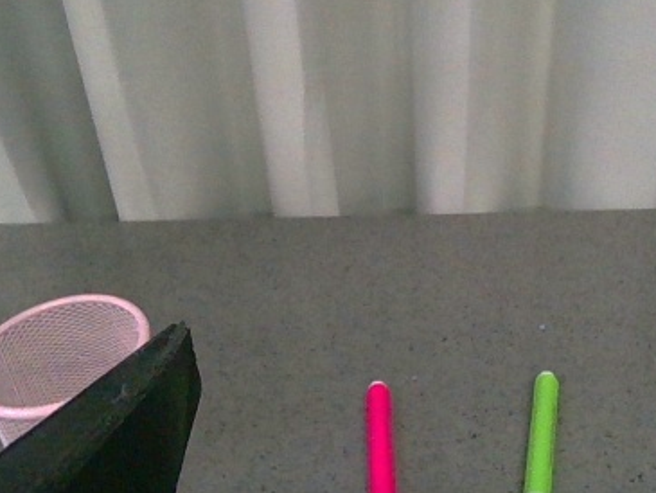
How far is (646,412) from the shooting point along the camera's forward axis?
0.449m

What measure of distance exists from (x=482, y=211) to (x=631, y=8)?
0.748 ft

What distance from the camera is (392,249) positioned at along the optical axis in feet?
2.062

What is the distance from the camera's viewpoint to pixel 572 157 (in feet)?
2.139

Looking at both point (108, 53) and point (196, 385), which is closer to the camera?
point (196, 385)

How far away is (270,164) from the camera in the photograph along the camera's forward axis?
0.673 metres

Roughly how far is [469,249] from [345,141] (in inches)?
5.95

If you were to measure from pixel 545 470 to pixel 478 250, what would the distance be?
0.244m

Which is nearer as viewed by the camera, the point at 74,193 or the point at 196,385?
the point at 196,385

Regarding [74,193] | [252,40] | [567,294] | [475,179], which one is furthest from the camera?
[74,193]

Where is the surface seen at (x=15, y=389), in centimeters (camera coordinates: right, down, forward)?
(-16.5, 7.5, 41.1)

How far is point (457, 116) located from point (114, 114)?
0.294m

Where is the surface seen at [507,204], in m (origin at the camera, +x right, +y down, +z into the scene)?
(0.177, -0.041, 0.689)

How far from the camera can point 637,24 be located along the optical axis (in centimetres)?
55.3

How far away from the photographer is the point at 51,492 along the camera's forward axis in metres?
0.074

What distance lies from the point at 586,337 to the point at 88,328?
0.335m

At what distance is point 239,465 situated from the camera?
0.452 metres

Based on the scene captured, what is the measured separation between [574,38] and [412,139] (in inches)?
6.86

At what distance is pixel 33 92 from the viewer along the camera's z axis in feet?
2.223

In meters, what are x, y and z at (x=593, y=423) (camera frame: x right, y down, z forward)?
(0.169, 0.113, 0.447)

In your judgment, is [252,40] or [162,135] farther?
[162,135]

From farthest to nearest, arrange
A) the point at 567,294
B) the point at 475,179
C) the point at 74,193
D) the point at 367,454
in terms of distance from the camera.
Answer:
the point at 74,193 > the point at 475,179 > the point at 567,294 > the point at 367,454

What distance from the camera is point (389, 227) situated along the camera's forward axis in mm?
661
